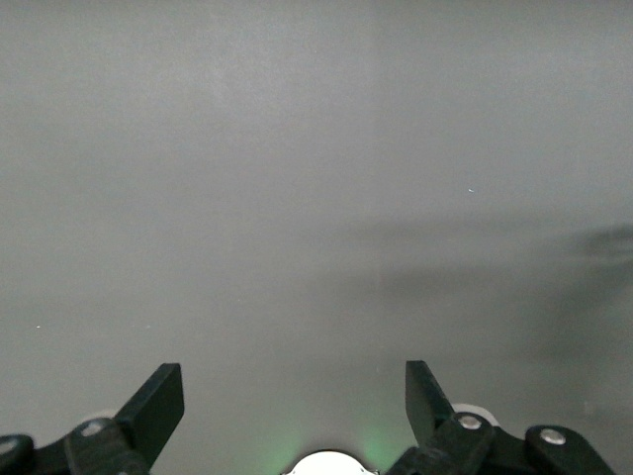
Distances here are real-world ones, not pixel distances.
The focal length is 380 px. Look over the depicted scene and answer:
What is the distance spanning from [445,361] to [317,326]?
219 millimetres

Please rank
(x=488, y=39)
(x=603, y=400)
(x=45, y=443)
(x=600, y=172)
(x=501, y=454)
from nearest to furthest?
(x=501, y=454), (x=488, y=39), (x=600, y=172), (x=603, y=400), (x=45, y=443)

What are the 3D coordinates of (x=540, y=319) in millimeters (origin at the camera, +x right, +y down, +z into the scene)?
(351, 123, 604)

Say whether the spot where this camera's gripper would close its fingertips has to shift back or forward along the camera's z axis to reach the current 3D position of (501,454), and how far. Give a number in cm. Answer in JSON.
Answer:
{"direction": "back", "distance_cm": 6.5}

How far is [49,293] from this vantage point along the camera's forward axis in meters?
0.616

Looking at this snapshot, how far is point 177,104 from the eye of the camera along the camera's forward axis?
529mm

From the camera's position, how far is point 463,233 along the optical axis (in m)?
0.569

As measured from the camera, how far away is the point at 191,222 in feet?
1.888

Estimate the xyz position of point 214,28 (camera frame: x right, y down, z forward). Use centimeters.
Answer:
(-13.9, -28.1, 50.1)

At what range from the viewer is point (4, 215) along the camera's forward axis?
58.0cm

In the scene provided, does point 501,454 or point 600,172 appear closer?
point 501,454

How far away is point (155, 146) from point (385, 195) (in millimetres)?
337

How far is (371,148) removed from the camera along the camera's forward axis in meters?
0.539

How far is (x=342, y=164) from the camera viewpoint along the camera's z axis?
21.51 inches

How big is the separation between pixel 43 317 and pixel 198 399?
290 mm

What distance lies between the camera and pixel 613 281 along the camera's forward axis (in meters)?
0.584

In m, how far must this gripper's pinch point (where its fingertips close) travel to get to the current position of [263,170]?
0.427

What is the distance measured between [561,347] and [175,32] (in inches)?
29.37

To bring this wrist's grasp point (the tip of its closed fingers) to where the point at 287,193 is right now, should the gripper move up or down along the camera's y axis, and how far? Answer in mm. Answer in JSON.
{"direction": "up", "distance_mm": 133}

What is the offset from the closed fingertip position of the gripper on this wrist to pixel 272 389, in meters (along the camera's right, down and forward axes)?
(-0.070, 0.190, 0.490)

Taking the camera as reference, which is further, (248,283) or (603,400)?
(603,400)

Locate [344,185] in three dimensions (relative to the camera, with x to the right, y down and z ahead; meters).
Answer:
(0.036, -0.081, 0.554)

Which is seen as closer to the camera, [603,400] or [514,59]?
[514,59]

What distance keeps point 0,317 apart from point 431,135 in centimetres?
74.4

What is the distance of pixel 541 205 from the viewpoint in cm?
55.5

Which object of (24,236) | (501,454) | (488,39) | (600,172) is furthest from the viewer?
(24,236)

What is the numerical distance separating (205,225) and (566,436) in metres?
0.540
